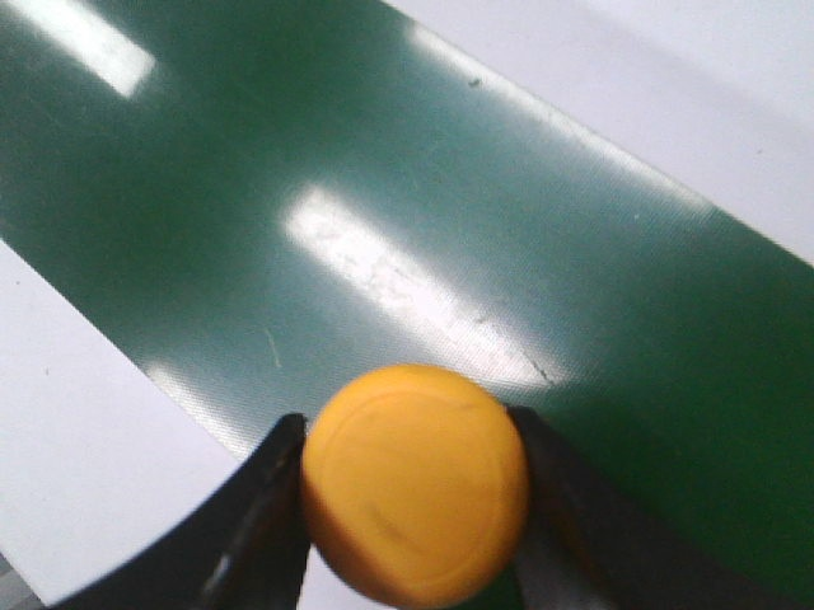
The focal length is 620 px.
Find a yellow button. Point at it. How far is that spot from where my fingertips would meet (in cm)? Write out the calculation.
Where the fingertips would meet: pixel (419, 462), depth ≈ 11.7 cm
Yellow button: pixel (416, 477), depth ≈ 9.1 cm
Forward = object depth - fingertip depth = 9.1 - 11.7 = -2.6 cm
Right of the fingertips ≈ -0.1 cm
Down from the fingertips ≈ -0.5 cm
Total distance = √(forward² + right² + down²) = √((-2.6)² + (-0.1)² + (-0.5)²) = 2.6 cm
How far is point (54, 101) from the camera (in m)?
0.242
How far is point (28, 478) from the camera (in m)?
0.294
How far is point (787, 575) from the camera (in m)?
0.164
